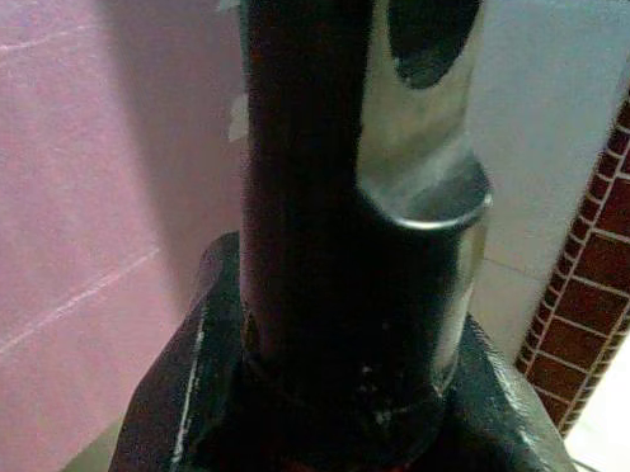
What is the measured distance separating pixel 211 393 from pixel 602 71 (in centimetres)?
39.9

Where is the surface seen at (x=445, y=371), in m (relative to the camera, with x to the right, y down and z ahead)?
(0.015, 0.015, 0.059)

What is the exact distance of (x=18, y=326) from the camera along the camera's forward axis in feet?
1.12

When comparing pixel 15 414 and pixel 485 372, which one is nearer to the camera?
pixel 485 372

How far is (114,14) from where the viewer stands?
1.084 ft

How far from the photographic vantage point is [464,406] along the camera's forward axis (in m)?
0.06

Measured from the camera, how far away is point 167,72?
15.28 inches

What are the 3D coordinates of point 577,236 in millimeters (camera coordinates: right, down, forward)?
(216, 1, 439)

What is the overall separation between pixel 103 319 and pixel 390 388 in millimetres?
403

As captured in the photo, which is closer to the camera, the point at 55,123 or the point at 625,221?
the point at 55,123

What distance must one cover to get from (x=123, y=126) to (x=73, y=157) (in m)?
0.05

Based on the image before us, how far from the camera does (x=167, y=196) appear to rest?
0.43 m

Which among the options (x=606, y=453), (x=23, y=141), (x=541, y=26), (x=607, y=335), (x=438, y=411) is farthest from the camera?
(x=606, y=453)

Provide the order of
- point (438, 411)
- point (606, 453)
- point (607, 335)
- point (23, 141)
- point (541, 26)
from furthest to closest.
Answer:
1. point (606, 453)
2. point (607, 335)
3. point (541, 26)
4. point (23, 141)
5. point (438, 411)

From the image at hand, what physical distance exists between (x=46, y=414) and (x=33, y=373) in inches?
1.80

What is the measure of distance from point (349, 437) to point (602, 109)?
397 millimetres

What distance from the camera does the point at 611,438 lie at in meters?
0.88

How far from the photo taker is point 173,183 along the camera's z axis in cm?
43.4

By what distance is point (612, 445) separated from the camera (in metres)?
0.87

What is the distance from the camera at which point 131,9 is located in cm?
34.0

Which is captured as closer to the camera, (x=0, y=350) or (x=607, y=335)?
(x=0, y=350)

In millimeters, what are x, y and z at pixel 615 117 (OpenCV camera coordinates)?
(212, -84, 379)

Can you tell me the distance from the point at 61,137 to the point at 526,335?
0.45m
